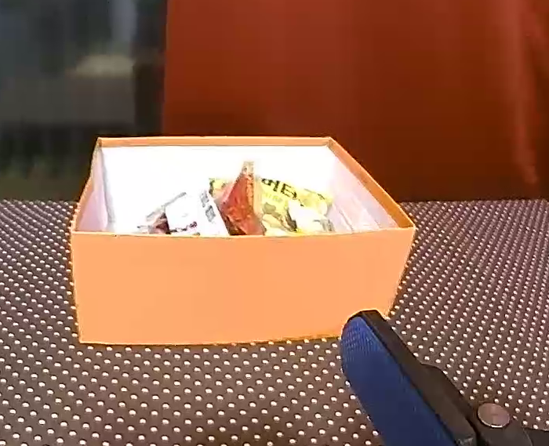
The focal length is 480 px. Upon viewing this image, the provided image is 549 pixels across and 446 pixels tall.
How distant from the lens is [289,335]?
1.492 ft

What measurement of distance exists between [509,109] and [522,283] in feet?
0.841

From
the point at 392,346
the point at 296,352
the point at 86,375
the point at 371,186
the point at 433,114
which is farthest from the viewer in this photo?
the point at 433,114

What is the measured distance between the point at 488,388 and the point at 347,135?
36.9 cm

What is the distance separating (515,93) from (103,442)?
2.252 ft

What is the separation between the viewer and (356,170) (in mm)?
568

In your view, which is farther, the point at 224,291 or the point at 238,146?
the point at 238,146

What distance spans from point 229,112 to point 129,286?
287mm

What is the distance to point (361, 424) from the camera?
37.7cm

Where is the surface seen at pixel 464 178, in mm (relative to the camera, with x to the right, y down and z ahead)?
(301, -60, 713)

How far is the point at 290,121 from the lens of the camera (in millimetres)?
610

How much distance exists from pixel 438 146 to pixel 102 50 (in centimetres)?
54.3

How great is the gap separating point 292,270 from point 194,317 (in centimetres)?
9.4

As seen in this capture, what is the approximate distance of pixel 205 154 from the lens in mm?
554

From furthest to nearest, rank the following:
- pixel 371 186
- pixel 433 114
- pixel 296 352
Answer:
pixel 433 114
pixel 371 186
pixel 296 352

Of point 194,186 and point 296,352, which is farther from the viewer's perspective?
point 194,186

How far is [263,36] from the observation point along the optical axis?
0.544 meters

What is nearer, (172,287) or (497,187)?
(172,287)

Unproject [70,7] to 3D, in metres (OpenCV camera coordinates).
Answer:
(-0.309, -0.340, 0.654)

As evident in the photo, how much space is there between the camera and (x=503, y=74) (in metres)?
0.630

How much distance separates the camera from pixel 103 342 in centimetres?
41.3

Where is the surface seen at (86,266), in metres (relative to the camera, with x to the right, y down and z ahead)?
(-0.148, 0.037, 0.364)

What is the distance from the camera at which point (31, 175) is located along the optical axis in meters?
0.788
